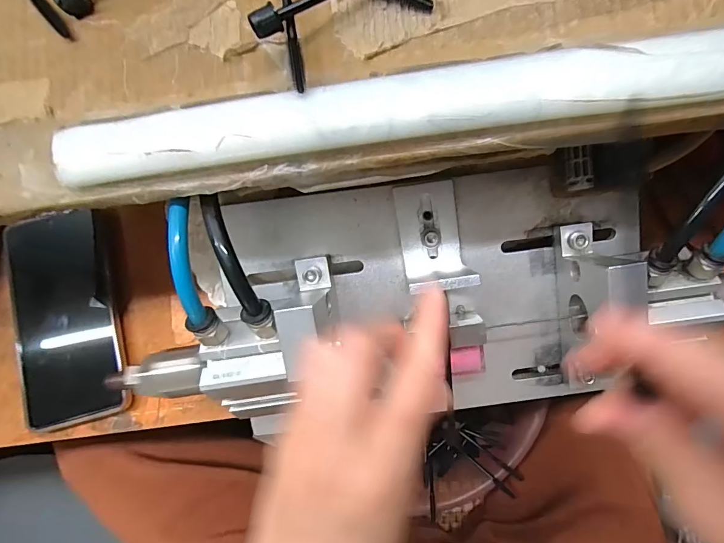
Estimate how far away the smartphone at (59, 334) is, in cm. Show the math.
Edge pixels: (53, 212), (77, 425)
Physical size across the line of sight: about 16.4 cm
Size in the image = sqrt((77 - 53)^2 + (425 - 212)^2) = 214 px
Focal length: about 390 px
Depth = focal length * physical size / size in the image = 390 * 16.4 / 214 = 29.9 cm
